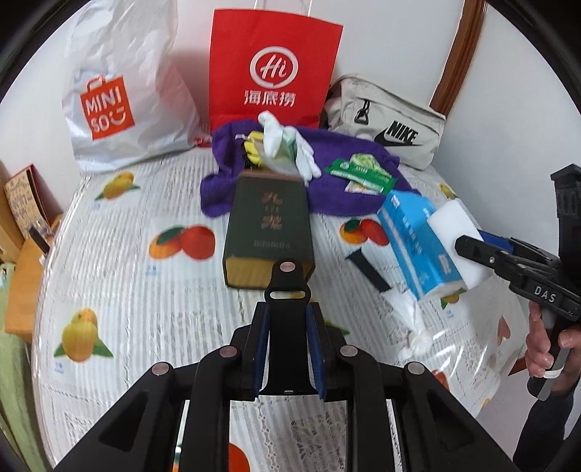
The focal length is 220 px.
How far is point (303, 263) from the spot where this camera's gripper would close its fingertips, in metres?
0.064

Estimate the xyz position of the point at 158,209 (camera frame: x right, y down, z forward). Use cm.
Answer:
(-17.4, -5.8, 26.4)

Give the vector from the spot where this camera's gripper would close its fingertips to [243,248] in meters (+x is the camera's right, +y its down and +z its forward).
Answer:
(-0.035, -0.038, 0.051)

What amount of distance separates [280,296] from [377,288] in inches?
6.69

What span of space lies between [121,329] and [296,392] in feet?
0.615

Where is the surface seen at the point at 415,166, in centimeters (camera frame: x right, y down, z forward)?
(34.0, -22.8, 48.6)

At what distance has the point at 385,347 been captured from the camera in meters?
0.212

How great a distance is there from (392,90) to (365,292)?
46.8 centimetres

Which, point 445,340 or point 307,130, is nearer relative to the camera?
point 445,340

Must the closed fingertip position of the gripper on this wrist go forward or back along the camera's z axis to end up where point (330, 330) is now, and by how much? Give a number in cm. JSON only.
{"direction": "back", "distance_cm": 3.5}

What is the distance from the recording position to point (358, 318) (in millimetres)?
229

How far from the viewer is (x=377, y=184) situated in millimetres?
337

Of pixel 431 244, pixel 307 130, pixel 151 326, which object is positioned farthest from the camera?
pixel 307 130

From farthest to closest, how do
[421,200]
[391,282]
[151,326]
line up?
[421,200] → [391,282] → [151,326]

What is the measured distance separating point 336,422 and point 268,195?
23.5cm

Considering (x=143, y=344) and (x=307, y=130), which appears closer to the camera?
(x=143, y=344)

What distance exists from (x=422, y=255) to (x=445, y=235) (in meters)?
0.074

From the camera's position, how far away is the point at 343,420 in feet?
0.530

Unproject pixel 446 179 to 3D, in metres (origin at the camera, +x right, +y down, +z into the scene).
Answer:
(0.571, -0.260, 0.619)

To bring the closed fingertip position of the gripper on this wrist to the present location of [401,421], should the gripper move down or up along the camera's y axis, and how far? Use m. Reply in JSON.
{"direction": "down", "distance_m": 0.023}

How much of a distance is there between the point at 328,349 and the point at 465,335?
0.301 metres

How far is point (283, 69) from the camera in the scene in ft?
0.975

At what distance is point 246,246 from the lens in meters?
0.184

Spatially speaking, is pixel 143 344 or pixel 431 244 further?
pixel 431 244

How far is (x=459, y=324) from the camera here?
9.54 inches

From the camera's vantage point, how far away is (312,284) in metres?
0.246

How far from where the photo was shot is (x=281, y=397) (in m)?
0.169
